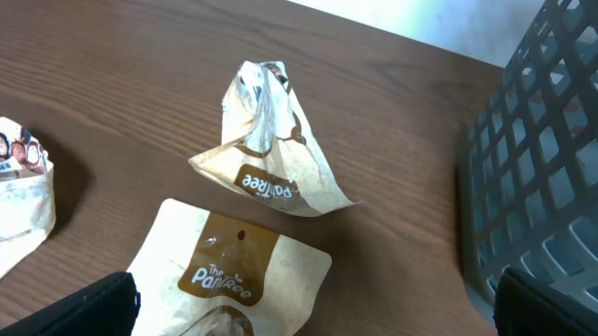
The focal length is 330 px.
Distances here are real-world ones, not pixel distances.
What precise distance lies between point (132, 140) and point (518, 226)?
0.343 m

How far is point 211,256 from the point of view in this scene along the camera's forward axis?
0.880 ft

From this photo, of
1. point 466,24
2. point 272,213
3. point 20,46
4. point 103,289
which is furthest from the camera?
point 466,24

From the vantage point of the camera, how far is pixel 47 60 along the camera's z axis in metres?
0.391

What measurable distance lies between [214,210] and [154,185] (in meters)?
0.062

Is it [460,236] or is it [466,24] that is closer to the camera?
[460,236]

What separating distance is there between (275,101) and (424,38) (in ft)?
0.988

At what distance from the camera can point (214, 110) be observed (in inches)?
14.91

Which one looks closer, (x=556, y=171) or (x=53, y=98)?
(x=556, y=171)

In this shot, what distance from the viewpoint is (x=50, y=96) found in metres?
0.358

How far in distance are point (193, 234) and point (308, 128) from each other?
17.3cm

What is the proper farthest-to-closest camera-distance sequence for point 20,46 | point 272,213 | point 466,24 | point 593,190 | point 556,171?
1. point 466,24
2. point 20,46
3. point 272,213
4. point 556,171
5. point 593,190

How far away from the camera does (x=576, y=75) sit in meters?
0.194

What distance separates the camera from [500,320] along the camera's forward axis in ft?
0.289

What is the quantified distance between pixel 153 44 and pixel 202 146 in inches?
7.39

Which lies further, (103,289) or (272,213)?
(272,213)

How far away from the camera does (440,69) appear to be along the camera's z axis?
1.611 ft

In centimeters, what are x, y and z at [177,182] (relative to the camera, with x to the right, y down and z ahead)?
(-11.6, 1.4, 31.6)

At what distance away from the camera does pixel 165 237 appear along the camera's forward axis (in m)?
0.277

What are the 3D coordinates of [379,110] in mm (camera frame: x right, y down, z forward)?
(100, -71, 418)

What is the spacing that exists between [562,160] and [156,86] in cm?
38.5

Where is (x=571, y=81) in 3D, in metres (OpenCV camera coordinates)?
(0.160, -0.051, 0.197)

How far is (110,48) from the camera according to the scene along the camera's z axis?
1.372 ft
